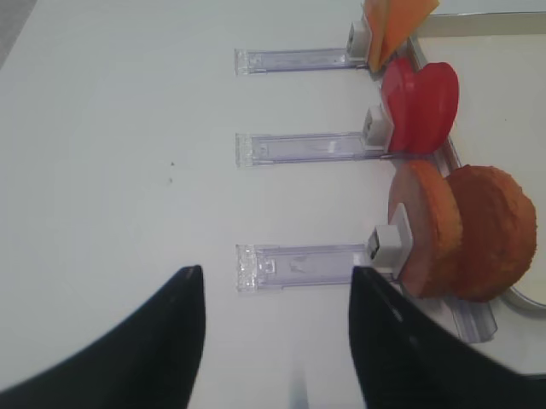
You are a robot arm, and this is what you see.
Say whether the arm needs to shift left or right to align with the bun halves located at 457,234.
right

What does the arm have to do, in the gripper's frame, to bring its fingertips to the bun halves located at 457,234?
0.110 meters right, 0.049 meters down, 0.120 meters forward.

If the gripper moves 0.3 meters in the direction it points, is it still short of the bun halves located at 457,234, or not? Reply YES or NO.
NO.

